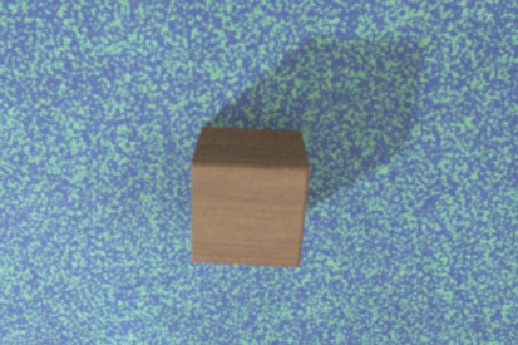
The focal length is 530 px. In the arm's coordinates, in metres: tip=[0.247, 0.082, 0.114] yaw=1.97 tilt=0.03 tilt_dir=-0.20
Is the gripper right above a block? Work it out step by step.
Block: pixel (248, 197)
Where the gripper would land: (247, 116)
Offset right in the image ≈ 0.001 m
Offset up in the image ≈ -0.015 m
Image right, in the arm's axes = (cos(yaw), sin(yaw)) = (cos(1.97), sin(1.97)) = (-0.389, 0.921)
Image up, in the arm's axes = (-sin(yaw), cos(yaw)) = (-0.921, -0.389)
Move = offset right × image right + offset up × image up = 0.001 × (-0.389, 0.921) + (-0.015) × (-0.921, -0.389) = (0.013, 0.007) m
New position = tip + move = (0.247, 0.082) + (0.013, 0.007) = (0.260, 0.089) m
Length of the move = √(0.013² + 0.007²) = 0.015 m
Lined up (within 0.02 m)? 0.015 < 0.02, so yes
